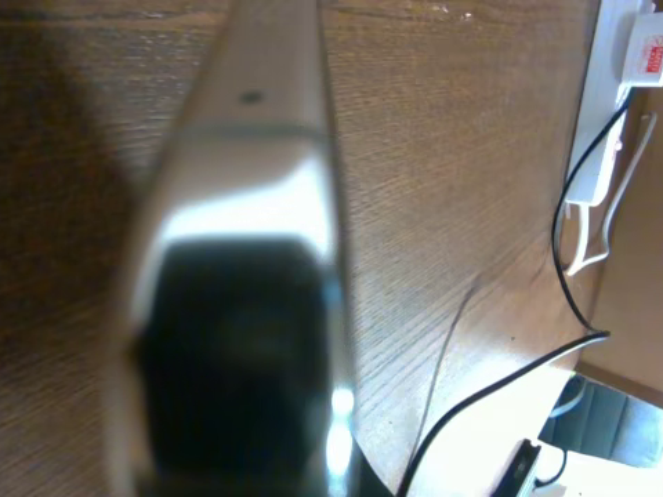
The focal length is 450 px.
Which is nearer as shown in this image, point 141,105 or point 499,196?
point 141,105

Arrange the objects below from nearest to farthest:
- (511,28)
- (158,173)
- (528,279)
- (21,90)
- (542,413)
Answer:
1. (21,90)
2. (158,173)
3. (511,28)
4. (528,279)
5. (542,413)

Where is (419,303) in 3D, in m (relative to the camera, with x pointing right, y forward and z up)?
(0.043, 0.228, -0.027)

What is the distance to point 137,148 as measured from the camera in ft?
0.311

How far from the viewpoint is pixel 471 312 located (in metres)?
0.294

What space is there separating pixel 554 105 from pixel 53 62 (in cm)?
33.4

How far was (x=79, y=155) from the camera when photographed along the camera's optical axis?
3.34 inches

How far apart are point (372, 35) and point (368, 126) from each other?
0.097 ft

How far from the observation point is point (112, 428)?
4.11 inches

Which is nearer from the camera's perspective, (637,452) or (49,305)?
(49,305)

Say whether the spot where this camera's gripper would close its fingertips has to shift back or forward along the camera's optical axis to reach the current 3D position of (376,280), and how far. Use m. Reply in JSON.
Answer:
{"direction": "forward", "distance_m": 0.094}

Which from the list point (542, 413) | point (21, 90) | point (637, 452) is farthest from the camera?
point (637, 452)

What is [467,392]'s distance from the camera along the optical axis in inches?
12.96

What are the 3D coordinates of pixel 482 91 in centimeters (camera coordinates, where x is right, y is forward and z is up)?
(7.4, 22.8, 7.8)

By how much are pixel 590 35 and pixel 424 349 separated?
28.7 cm

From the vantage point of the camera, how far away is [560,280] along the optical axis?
0.485 metres

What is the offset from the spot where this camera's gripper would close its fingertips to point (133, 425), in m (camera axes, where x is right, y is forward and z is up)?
(-0.039, 0.010, -0.009)

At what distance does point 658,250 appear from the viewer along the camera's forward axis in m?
0.735

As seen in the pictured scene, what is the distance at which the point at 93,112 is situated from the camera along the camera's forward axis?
86 mm

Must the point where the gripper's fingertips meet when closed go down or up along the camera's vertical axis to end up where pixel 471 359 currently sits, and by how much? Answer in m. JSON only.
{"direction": "down", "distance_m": 0.043}

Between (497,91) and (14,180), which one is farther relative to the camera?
(497,91)

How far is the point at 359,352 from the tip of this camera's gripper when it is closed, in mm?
101

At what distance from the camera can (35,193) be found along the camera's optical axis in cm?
8.0

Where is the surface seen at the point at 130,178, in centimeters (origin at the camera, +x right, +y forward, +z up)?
(-4.4, 9.4, 1.5)

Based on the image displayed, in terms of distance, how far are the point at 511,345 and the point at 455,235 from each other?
20.0 centimetres

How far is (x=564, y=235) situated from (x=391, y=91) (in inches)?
14.11
